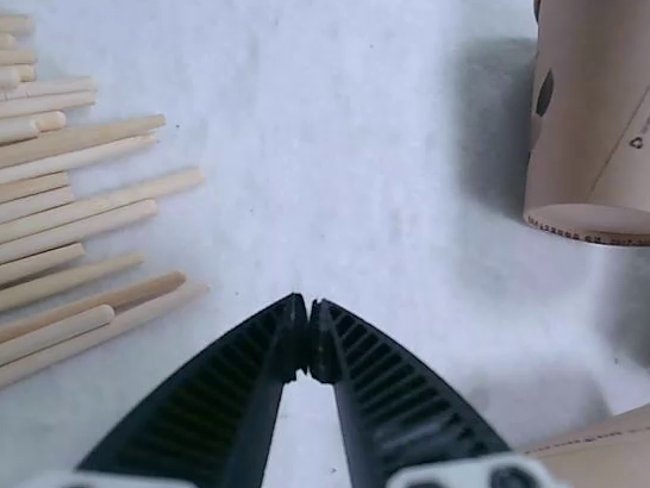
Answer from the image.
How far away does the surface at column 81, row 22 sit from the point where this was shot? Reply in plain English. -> The surface at column 81, row 22 appears at a camera distance of 0.198 m.
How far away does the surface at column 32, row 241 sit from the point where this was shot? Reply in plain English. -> The surface at column 32, row 241 appears at a camera distance of 0.167 m.
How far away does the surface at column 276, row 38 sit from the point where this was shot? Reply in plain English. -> The surface at column 276, row 38 appears at a camera distance of 0.217 m.
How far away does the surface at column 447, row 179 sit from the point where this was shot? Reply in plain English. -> The surface at column 447, row 179 appears at a camera distance of 0.218 m.
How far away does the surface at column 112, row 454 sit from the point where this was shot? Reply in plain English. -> The surface at column 112, row 454 appears at a camera distance of 0.087 m.
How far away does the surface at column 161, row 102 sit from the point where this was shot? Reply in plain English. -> The surface at column 161, row 102 appears at a camera distance of 0.197 m.
